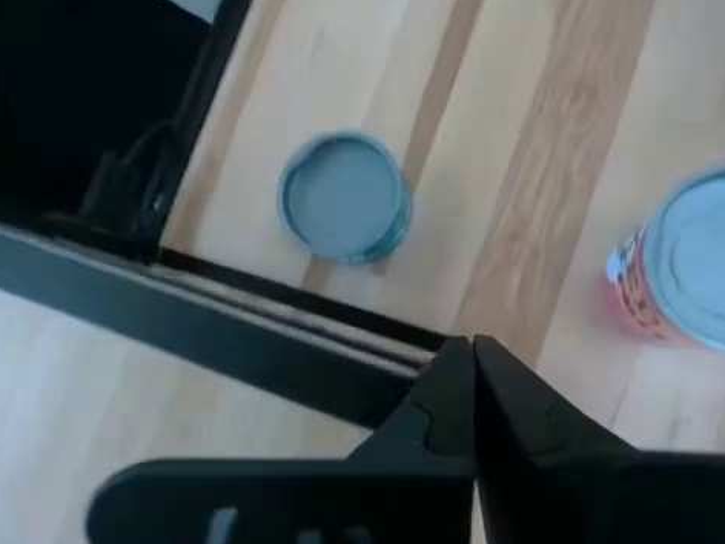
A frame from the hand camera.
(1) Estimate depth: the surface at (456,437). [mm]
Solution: 61 millimeters
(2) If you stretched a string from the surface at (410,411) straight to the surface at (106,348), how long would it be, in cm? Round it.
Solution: 29 centimeters
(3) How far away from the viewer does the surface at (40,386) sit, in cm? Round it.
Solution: 32 centimeters
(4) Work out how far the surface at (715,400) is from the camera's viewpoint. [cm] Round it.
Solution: 21 centimeters
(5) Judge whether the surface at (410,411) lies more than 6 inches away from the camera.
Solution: nope
